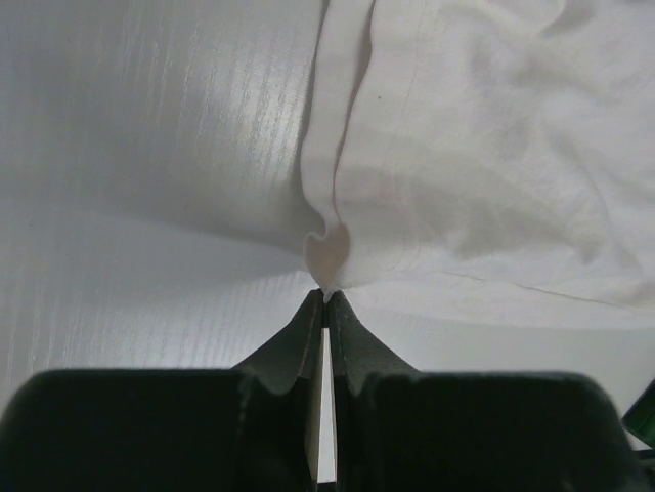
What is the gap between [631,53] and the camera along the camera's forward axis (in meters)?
0.156

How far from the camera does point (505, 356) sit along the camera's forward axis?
22.9 cm

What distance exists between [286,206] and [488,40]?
3.58 inches

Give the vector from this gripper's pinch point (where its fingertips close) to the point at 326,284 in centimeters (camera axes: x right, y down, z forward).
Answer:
(0.4, -0.6, 0.7)

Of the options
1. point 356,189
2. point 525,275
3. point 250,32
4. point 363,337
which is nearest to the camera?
point 363,337

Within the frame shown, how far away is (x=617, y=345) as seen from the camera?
0.270m

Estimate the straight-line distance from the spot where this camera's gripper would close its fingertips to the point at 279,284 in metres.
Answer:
0.020

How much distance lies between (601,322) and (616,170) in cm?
11.1

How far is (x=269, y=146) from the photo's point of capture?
0.136 m

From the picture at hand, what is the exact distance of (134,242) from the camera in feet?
0.449

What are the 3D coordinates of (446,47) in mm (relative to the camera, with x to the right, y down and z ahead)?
(42, -69, 134)

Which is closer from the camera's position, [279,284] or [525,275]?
[279,284]

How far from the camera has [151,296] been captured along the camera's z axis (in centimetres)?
14.8

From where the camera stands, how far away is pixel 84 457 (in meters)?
0.031

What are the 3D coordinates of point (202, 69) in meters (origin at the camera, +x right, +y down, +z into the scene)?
(-0.035, -0.055, 0.119)

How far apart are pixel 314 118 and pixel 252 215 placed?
0.040 metres

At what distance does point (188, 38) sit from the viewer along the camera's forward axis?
115mm

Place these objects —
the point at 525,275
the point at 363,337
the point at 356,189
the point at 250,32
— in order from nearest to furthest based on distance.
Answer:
the point at 363,337 < the point at 250,32 < the point at 356,189 < the point at 525,275

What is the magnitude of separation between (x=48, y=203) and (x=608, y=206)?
0.745ft

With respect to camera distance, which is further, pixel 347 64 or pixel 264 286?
pixel 264 286

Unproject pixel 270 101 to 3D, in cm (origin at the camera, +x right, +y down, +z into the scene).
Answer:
(-1.6, -4.9, 13.0)

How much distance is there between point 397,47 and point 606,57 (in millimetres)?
90

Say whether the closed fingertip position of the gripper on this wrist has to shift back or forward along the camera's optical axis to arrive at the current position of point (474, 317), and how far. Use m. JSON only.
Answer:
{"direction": "forward", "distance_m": 0.050}

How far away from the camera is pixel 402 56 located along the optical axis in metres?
0.132

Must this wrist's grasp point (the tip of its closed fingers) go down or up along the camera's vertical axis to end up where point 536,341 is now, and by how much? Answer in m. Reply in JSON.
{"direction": "down", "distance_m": 0.033}

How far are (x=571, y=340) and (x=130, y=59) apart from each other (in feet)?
0.877
